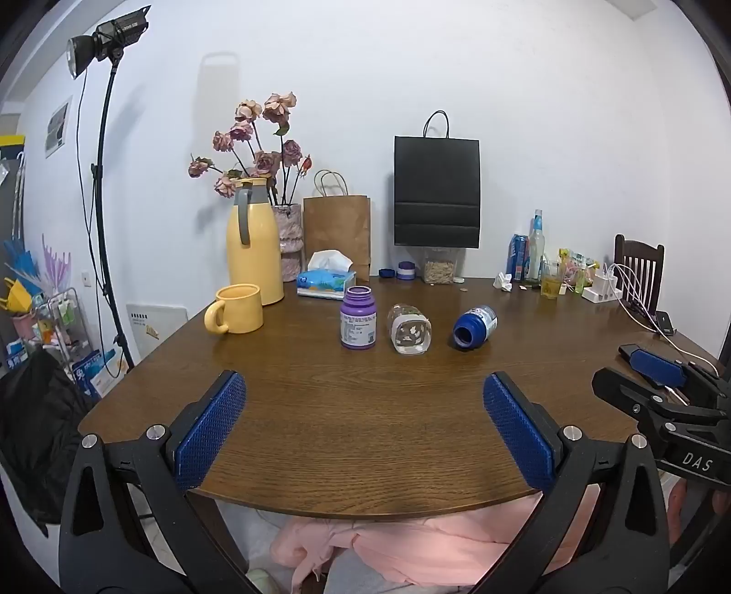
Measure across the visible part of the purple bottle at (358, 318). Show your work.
Actual size: about 6.0 cm
Edges: (340, 318), (376, 318)
Size in pixels = 376 - 340 = 36 px
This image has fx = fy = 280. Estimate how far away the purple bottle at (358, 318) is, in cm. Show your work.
Depth = focal length * actual size / size in pixels = 280 * 6.0 / 36 = 46.7 cm
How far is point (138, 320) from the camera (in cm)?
103.6
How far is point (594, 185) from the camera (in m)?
0.791
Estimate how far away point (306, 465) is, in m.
0.244
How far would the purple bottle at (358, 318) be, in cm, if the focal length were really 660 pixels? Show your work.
Depth = focal length * actual size / size in pixels = 660 * 6.0 / 36 = 110.0 cm
